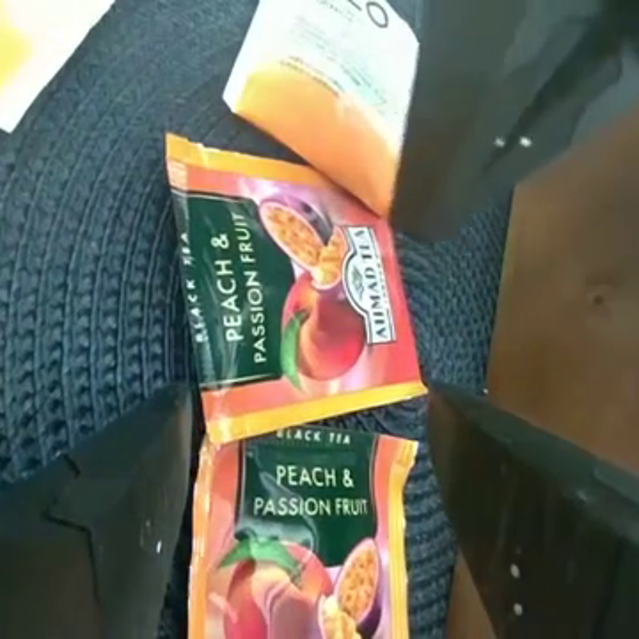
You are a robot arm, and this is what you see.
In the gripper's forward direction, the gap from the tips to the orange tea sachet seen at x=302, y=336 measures 2.9 centimeters.
